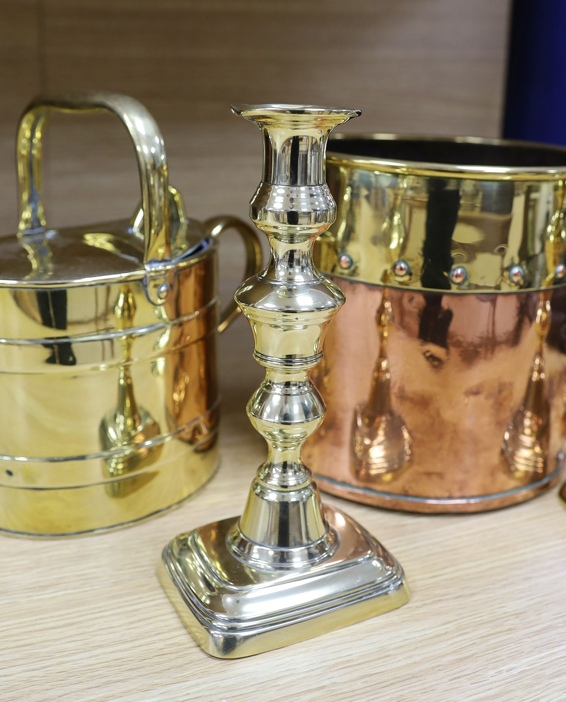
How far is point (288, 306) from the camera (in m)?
0.39
